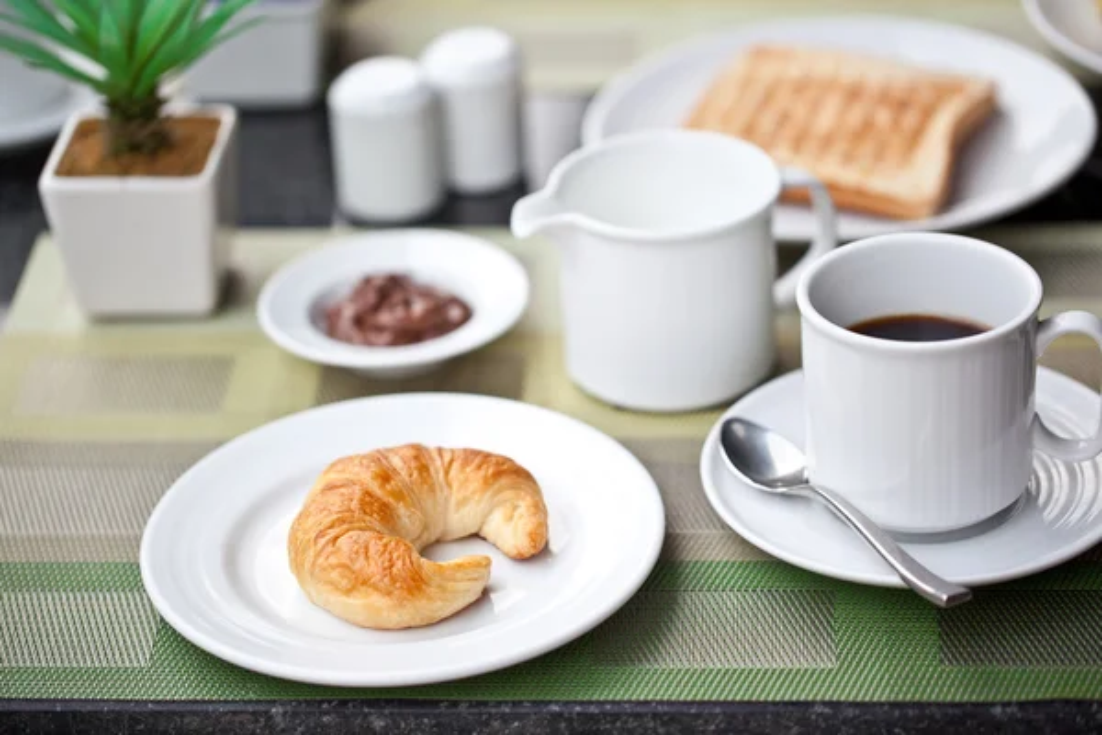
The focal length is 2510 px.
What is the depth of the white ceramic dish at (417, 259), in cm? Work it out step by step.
Edge pixels: (256, 301), (528, 301)
Physical span ≈ 12.2 cm
Span in pixels = 528 − 256 = 272 px
Depth = focal length × physical span ÷ span in pixels = 2510 × 12.2 ÷ 272 = 112.6 cm
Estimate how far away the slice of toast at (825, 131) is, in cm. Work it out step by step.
Edge pixels: (696, 102), (958, 153)
Physical span ≈ 12.9 cm
Span in pixels = √((958 − 696)² + (153 − 102)²) = 267 px
Depth = focal length × physical span ÷ span in pixels = 2510 × 12.9 ÷ 267 = 121.3 cm
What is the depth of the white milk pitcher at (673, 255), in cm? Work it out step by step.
Edge pixels: (514, 234), (837, 234)
Physical span ≈ 13.3 cm
Span in pixels = 837 − 514 = 323 px
Depth = focal length × physical span ÷ span in pixels = 2510 × 13.3 ÷ 323 = 103.4 cm
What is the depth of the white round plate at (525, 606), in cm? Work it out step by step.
Edge pixels: (140, 538), (664, 538)
Physical span ≈ 20.0 cm
Span in pixels = 664 − 140 = 524 px
Depth = focal length × physical span ÷ span in pixels = 2510 × 20.0 ÷ 524 = 95.8 cm
